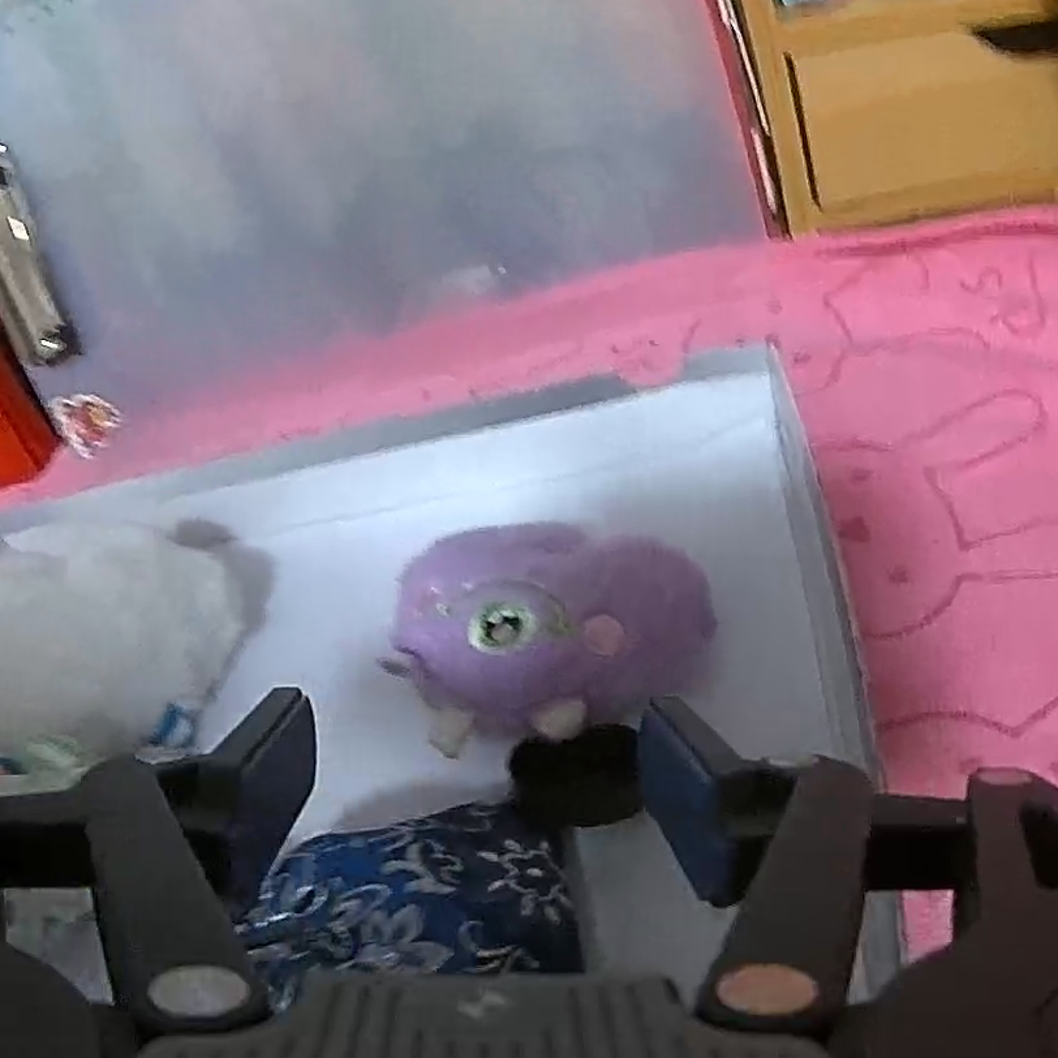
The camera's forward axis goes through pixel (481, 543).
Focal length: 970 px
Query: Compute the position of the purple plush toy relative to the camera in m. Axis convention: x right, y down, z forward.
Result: (0.008, 0.033, 0.216)
